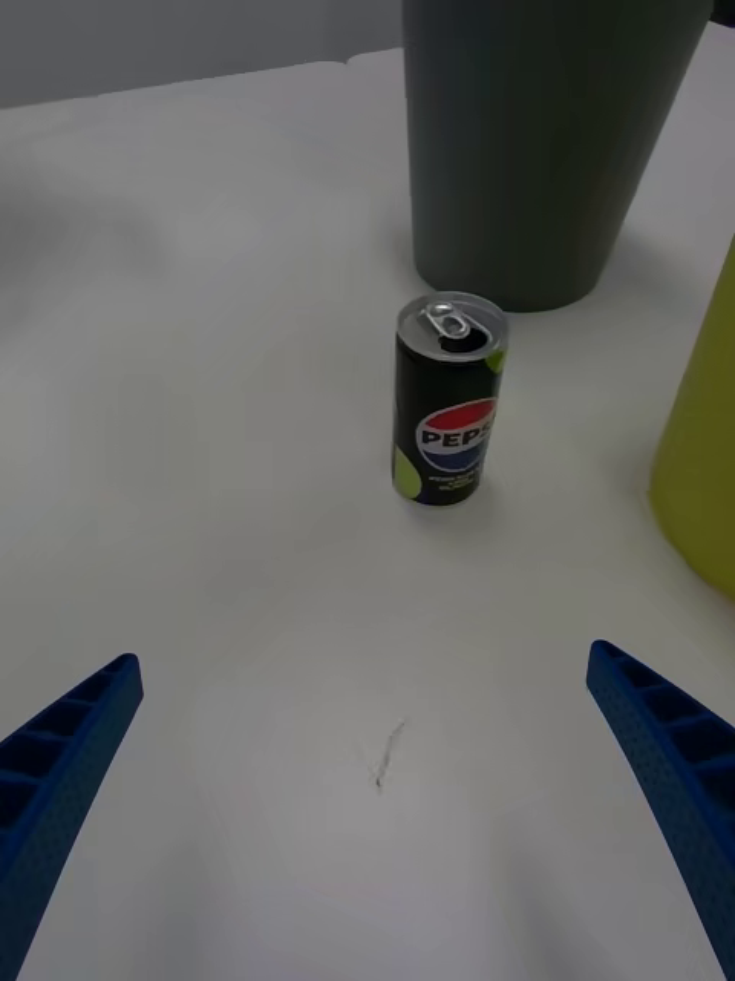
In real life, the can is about 11.1 cm long.
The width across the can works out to 4.9 cm.
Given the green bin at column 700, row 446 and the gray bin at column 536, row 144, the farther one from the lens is the gray bin.
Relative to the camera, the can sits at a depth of 27.5 cm.
